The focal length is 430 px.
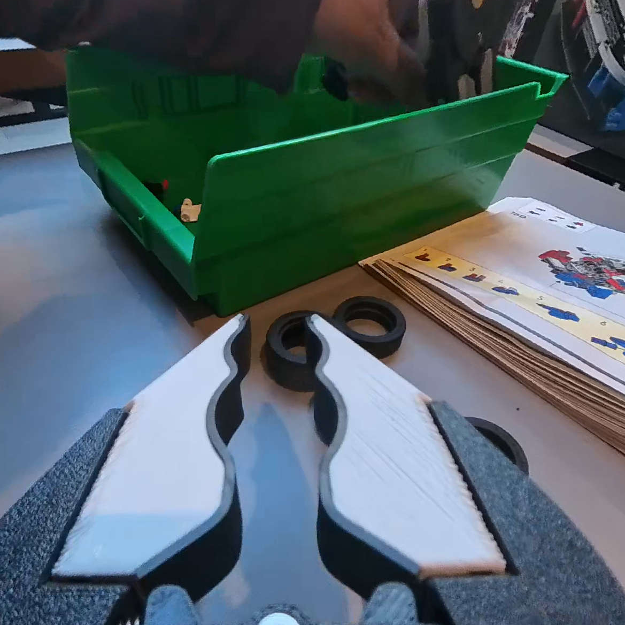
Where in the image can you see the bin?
(352,195)

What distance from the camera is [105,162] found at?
0.305m

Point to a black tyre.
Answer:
(288, 353)

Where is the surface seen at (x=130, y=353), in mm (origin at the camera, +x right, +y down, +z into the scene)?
(-106, 25, 239)

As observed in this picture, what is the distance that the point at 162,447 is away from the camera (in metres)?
0.079

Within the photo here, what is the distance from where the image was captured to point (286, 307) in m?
0.280

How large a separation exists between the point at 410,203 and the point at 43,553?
0.977 ft

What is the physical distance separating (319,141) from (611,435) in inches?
8.01

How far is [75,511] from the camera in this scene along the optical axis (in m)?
0.065

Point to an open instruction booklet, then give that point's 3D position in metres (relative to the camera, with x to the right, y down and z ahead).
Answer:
[602,323], at (0.156, 0.009, 0.247)

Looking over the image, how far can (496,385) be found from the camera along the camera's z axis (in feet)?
0.806

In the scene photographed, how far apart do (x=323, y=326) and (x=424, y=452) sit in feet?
0.177

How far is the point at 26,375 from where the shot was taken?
220 millimetres

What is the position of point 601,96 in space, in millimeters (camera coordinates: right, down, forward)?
(306, -224, 522)

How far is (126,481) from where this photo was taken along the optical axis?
71 millimetres

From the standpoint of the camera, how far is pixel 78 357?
23.3 cm
